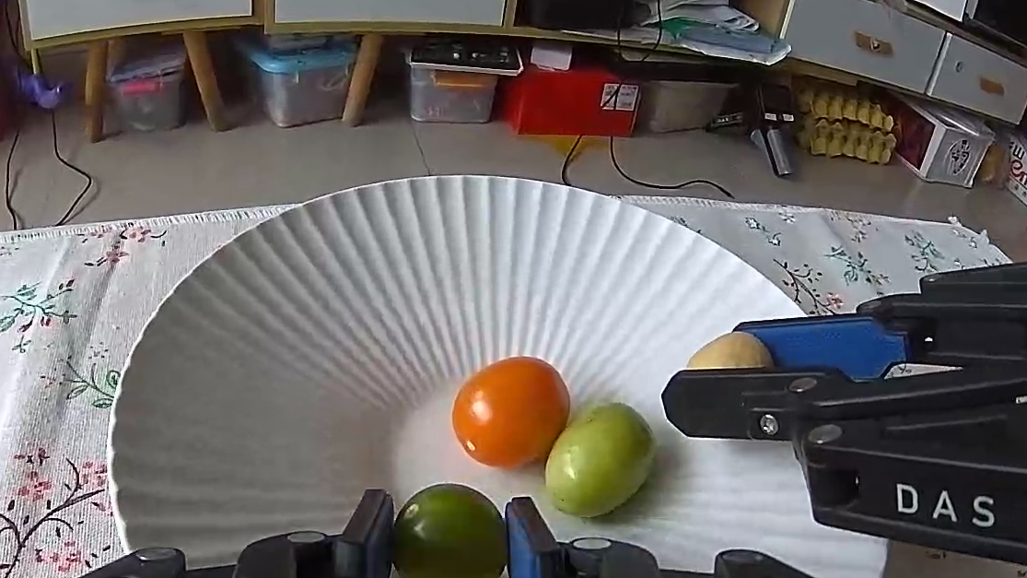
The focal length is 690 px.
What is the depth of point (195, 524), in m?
0.14
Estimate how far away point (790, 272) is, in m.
0.31
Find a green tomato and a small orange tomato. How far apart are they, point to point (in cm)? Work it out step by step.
Green tomato: at (449, 548), depth: about 13.9 cm
Small orange tomato: at (511, 410), depth: about 18.5 cm
Offset across the image: about 3.0 cm
Depth offset = 18.5 - 13.9 = 4.6 cm
Total distance = sqrt(offset across the image^2 + depth offset^2) = sqrt(3.0^2 + 4.6^2) = 5.5 cm
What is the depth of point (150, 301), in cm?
24.9
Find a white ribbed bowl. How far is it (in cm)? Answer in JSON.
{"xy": [296, 376], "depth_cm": 19.8}
